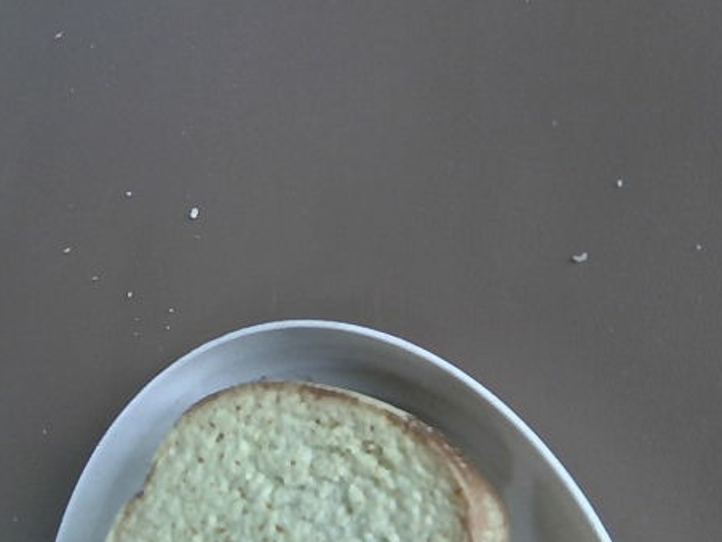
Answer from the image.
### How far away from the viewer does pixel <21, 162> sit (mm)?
Close to 359 millimeters.

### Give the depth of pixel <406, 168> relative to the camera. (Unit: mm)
It's 247 millimeters away.

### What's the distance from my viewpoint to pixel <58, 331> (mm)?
Maybe 320 millimeters.

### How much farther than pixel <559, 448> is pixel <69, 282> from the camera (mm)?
118 millimeters.

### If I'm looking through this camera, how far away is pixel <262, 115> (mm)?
I'd estimate 284 millimeters.

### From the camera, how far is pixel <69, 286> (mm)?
About 321 millimeters.

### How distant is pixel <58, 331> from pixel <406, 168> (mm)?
Just about 176 millimeters.

